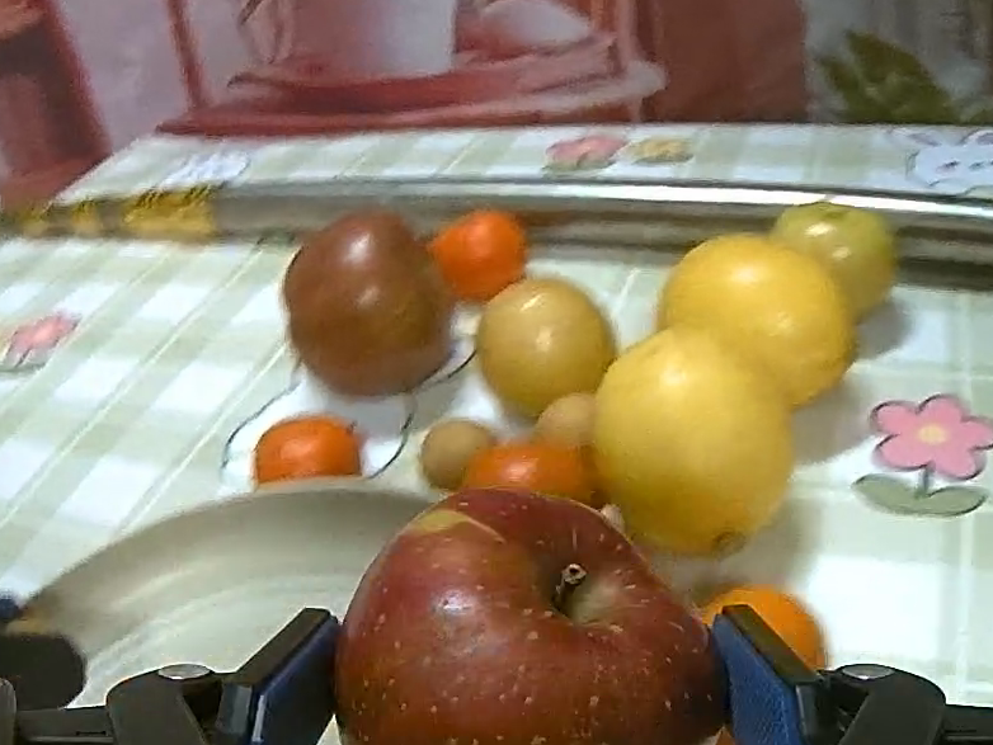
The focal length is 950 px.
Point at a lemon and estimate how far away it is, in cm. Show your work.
Location: (757, 293)
Edges: (681, 260), (851, 361)
Size in pixels = √((851 - 681)² + (361 - 260)²) = 198 px
Physical size ≈ 6.1 cm
Distance from the camera = focal length · physical size / size in pixels = 950 · 6.1 / 198 = 29.3 cm
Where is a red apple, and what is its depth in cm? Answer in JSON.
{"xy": [531, 694], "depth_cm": 11.3}
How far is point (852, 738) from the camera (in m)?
0.082
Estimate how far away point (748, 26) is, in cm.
65.3
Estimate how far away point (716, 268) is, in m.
0.282
